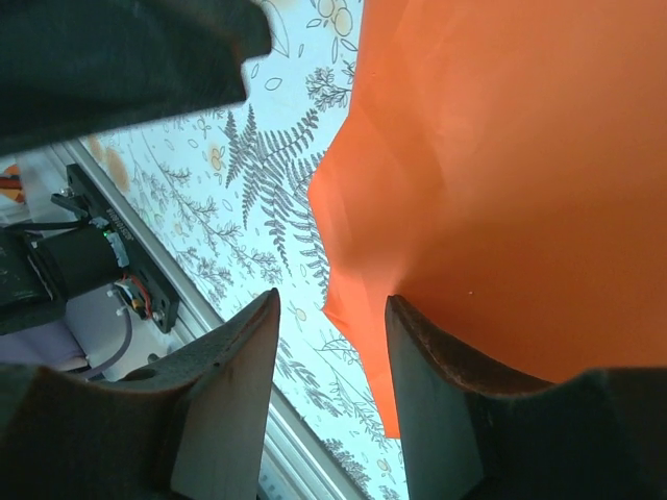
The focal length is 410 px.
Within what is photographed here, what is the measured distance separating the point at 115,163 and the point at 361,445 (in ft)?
1.004

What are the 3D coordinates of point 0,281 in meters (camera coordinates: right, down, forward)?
(-0.267, 0.027, 0.323)

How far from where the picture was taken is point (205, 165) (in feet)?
0.850

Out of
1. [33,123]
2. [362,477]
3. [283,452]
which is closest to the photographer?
[33,123]

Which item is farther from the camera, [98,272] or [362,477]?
[98,272]

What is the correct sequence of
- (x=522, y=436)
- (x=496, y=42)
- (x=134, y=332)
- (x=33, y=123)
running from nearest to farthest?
(x=522, y=436), (x=33, y=123), (x=496, y=42), (x=134, y=332)

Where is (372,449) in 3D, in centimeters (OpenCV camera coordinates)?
(2.3, 12.6, 25.4)

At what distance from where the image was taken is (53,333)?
0.745 metres

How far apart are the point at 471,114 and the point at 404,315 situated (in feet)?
0.226

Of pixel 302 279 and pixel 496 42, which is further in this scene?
pixel 302 279

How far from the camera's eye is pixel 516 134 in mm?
125

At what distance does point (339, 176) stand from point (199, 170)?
12.6 cm

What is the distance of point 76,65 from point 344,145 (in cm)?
11.1

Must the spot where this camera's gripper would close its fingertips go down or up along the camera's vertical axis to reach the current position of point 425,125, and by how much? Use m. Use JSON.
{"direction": "up", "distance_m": 0.062}

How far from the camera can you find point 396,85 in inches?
5.79

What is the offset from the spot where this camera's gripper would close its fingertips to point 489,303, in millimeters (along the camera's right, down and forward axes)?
(59, 2, 4)

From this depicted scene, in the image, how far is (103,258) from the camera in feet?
1.259

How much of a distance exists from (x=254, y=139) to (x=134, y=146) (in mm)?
154

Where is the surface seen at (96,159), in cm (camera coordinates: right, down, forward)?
(-22.7, -8.4, 38.6)

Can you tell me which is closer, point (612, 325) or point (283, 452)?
point (612, 325)

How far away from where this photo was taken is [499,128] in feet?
0.419

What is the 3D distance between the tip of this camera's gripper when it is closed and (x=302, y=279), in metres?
0.088

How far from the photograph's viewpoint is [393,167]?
0.160 metres

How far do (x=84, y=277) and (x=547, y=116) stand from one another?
0.394m

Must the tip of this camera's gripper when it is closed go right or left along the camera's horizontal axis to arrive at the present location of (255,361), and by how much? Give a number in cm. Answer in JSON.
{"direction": "left", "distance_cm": 1.9}

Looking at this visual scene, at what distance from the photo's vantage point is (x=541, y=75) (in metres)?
0.116

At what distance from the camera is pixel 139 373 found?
0.075 m
